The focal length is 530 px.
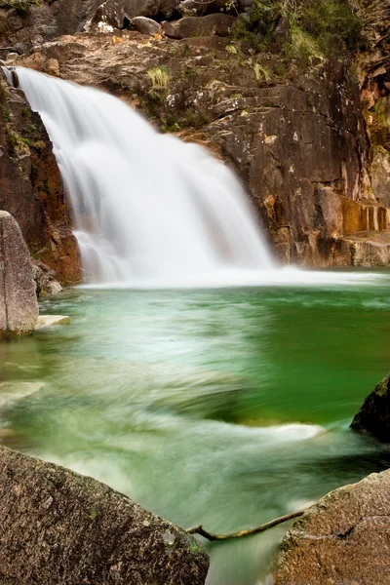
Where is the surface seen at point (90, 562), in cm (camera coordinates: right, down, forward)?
(-36, 94, 185)

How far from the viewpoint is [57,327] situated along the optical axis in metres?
7.17

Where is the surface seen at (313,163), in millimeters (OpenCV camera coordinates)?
(4198, -4578, 18891)

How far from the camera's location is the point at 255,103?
59.7ft

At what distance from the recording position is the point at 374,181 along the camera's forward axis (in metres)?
23.0

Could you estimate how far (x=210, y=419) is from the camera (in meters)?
3.88

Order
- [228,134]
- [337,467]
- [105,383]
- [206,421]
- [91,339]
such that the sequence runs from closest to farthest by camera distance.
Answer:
[337,467]
[206,421]
[105,383]
[91,339]
[228,134]

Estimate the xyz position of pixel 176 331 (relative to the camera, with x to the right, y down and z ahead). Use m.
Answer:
(-0.25, 0.53, 7.33)

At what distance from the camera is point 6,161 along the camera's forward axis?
11.1 m

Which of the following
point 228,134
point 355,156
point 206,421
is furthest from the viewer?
point 355,156

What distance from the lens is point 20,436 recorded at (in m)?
3.51

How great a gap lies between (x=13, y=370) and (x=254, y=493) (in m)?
3.23

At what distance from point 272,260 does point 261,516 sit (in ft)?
49.3

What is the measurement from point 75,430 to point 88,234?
33.4 ft

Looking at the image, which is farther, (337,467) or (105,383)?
(105,383)

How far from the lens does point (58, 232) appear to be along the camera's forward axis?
484 inches

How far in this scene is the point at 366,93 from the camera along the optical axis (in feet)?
80.3

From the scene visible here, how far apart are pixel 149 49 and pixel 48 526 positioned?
20.0 m

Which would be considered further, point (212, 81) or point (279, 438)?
point (212, 81)

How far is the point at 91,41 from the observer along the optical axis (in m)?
19.9

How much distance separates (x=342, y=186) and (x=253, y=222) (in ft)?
16.7

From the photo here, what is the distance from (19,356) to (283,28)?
19584mm

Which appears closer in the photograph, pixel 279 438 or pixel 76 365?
pixel 279 438
